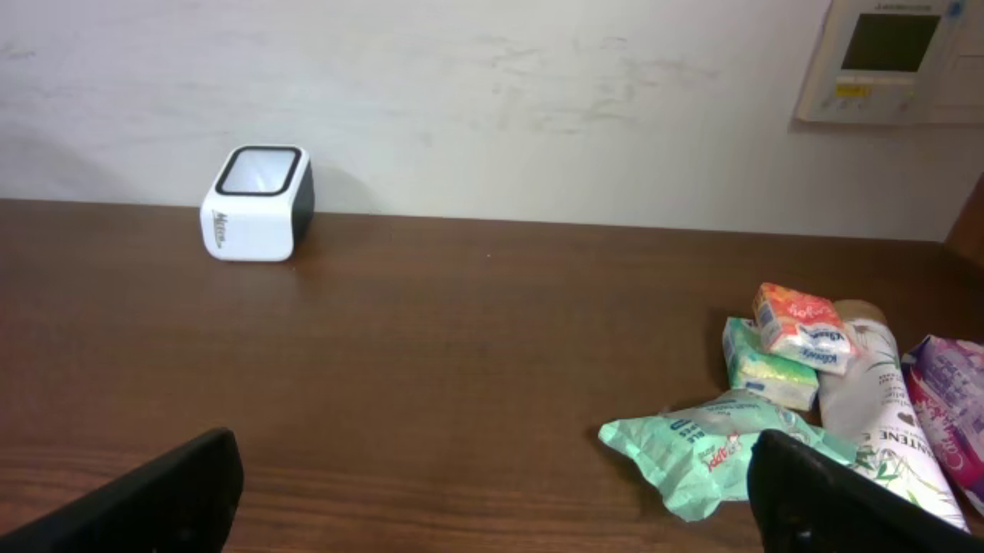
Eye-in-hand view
Along the gripper's pointing direction, the green packet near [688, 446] lies ahead of the fingertips by 13.3 centimetres.
Relative to the jaws, the side-to-side position of the green packet is 10.7 centimetres right.
